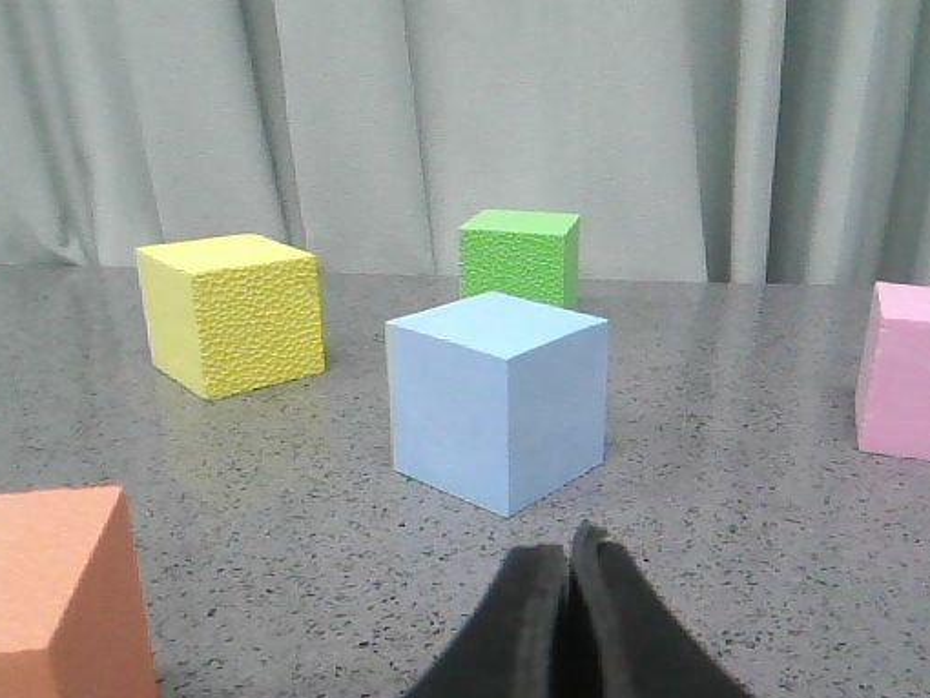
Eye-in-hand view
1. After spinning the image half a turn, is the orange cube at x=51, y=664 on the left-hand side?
no
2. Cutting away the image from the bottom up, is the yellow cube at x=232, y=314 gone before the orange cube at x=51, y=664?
no
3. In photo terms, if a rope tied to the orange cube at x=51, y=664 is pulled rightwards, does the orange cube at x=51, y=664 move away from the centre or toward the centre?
toward the centre
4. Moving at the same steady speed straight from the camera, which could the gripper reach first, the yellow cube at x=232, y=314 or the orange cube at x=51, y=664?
the orange cube
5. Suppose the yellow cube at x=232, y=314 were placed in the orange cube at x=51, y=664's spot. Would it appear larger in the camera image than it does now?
yes
